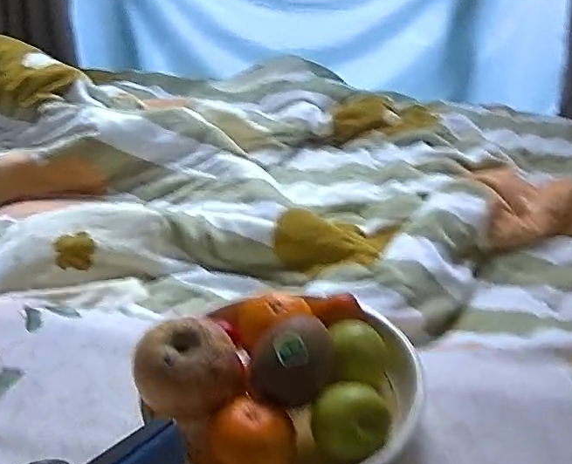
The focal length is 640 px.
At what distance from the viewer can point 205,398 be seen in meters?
0.400

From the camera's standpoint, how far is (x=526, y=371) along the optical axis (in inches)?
19.12

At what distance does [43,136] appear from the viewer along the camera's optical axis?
1.113 meters

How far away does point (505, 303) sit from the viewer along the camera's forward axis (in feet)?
2.782

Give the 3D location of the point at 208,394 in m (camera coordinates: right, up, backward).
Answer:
(-0.050, -0.101, -0.401)

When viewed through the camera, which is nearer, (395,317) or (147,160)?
(395,317)

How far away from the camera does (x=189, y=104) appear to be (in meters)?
1.262

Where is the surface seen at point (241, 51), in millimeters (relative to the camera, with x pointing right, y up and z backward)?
(-126, 480, -1686)

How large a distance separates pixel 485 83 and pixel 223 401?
1.393 metres

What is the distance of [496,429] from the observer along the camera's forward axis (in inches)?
17.07

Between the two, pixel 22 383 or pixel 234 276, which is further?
pixel 234 276

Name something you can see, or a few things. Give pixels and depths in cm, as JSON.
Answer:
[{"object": "sticker", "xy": [292, 360], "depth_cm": 40.8}, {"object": "large brownish apple", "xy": [187, 365], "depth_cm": 39.9}]

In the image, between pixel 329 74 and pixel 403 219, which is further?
pixel 329 74

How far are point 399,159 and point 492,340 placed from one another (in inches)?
19.18

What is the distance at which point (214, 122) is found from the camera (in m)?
1.208

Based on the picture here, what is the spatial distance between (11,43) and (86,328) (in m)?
0.961

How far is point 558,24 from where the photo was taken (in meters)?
1.472

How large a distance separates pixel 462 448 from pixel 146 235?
2.061ft
